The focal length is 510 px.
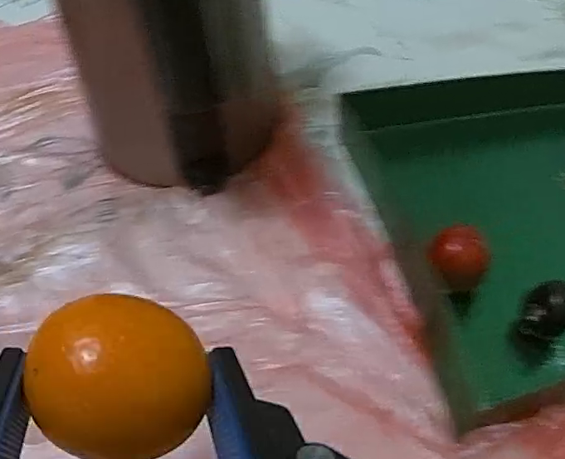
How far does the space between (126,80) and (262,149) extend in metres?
0.102

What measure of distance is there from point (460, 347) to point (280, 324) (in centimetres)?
8.4

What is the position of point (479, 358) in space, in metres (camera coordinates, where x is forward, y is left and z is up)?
(0.222, -0.095, -0.057)

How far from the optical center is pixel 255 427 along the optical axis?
0.298ft

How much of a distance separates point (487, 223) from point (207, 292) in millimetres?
164

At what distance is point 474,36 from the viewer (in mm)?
423

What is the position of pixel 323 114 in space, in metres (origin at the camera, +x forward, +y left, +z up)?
(0.358, -0.032, 0.080)

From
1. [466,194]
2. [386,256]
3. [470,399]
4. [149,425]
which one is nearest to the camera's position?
[149,425]

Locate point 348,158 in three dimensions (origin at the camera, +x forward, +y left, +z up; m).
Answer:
(0.316, -0.042, 0.043)

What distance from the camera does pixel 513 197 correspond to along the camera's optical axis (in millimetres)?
293

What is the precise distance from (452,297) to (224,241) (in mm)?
127

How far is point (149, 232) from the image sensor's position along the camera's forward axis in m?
0.289

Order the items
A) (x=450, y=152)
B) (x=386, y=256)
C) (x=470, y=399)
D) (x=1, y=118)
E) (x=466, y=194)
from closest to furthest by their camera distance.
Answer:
(x=470, y=399) → (x=386, y=256) → (x=466, y=194) → (x=450, y=152) → (x=1, y=118)

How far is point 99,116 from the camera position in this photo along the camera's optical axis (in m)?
0.321

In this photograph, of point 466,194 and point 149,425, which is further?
point 466,194

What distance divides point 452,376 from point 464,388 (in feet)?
0.039

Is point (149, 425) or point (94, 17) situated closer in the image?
point (149, 425)

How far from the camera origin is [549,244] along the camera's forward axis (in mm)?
266

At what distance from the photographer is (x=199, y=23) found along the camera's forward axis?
20.8 cm

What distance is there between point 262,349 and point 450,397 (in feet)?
0.278

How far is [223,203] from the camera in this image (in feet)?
1.009

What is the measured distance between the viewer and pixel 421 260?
225mm

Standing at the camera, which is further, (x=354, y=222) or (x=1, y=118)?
(x=1, y=118)
